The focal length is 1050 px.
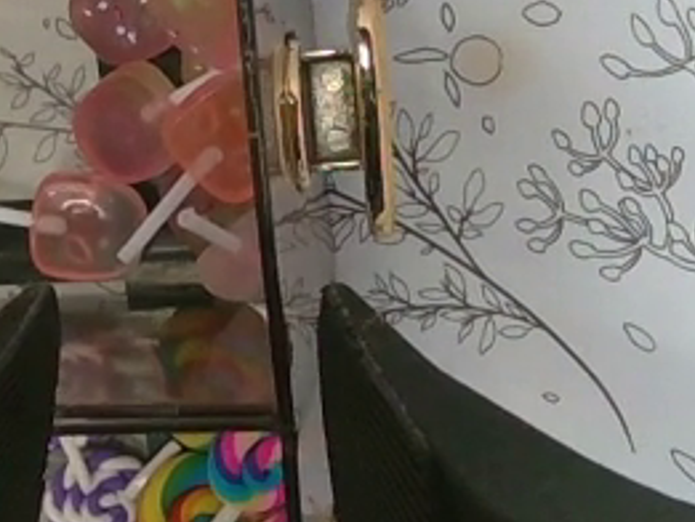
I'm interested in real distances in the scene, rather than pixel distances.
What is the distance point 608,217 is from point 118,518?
0.367ft

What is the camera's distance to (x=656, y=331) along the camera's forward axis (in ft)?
0.663

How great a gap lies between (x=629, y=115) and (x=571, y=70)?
0.013 meters

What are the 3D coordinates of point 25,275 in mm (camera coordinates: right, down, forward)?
(-66, 3, 208)

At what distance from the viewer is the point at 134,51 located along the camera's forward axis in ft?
0.607

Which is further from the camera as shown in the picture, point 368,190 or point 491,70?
point 491,70

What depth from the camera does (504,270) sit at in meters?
0.201

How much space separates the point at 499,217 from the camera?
19.9cm

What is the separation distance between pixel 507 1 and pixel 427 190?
37 millimetres

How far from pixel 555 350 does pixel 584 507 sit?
0.424 feet

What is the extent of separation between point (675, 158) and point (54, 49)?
0.381 feet

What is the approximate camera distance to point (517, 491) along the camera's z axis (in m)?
0.081

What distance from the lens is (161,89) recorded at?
0.186m

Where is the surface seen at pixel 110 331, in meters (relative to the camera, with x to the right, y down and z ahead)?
(-0.046, 0.014, 0.200)

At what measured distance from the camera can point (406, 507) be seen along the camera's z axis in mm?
86

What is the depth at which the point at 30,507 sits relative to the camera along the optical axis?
0.386 feet

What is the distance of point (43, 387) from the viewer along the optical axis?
0.411ft

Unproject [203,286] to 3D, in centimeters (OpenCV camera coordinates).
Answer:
(-2.7, 0.5, 19.5)

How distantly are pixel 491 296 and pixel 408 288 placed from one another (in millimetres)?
15

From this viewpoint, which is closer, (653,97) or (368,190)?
(368,190)
